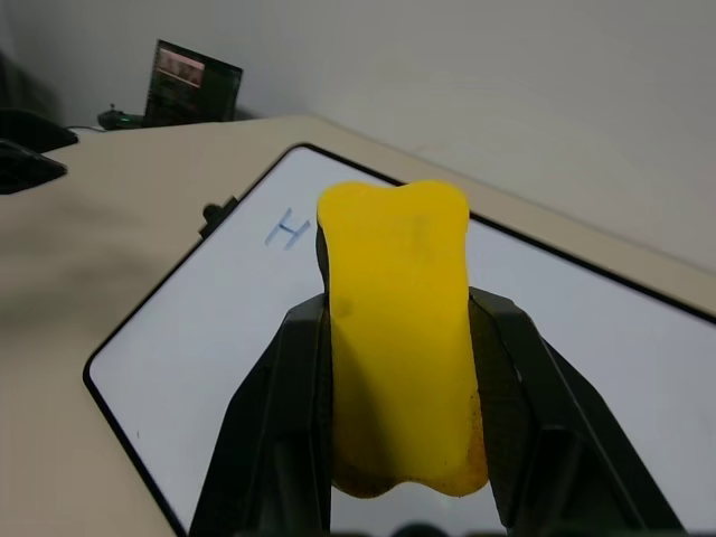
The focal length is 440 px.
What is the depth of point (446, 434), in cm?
8.1
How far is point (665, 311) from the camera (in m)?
0.168
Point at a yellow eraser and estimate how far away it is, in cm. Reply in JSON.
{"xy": [406, 403], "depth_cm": 8.2}
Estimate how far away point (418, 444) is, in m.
0.081
